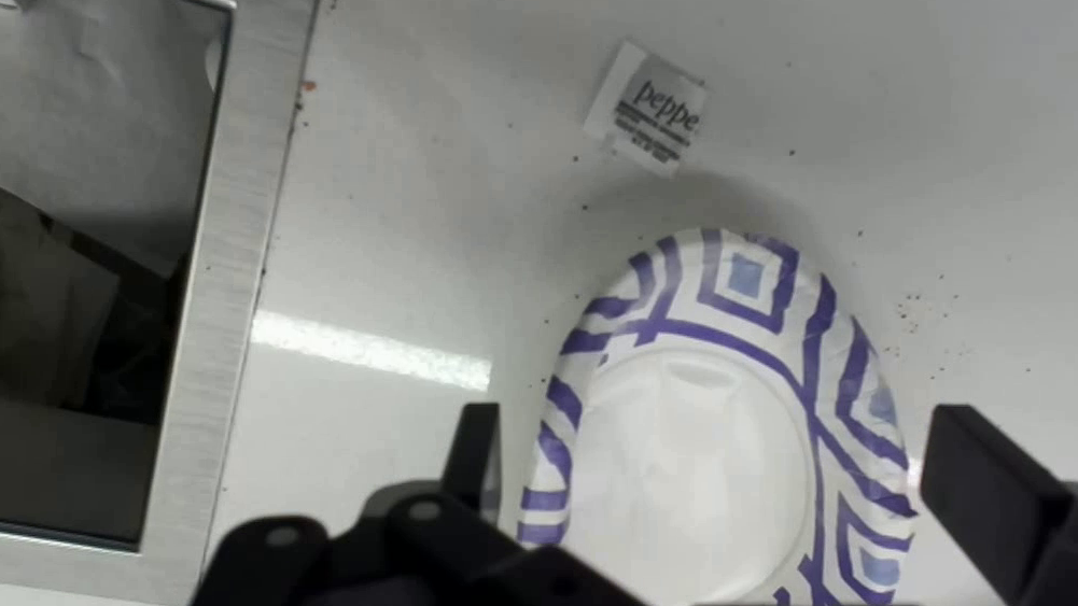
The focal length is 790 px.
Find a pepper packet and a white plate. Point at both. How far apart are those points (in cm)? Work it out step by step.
Pepper packet: at (651, 110), depth ≈ 21.5 cm
White plate: at (685, 474), depth ≈ 25.5 cm
Difference across the image ≈ 10.7 cm
Depth difference = 25.5 − 21.5 = 4.0 cm
Straight-line distance = √(difference across the image² + depth difference²) = √(10.7² + 4.0²) = 11.4 cm
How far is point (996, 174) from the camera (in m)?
0.236
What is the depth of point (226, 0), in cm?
19.0
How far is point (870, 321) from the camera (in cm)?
24.7
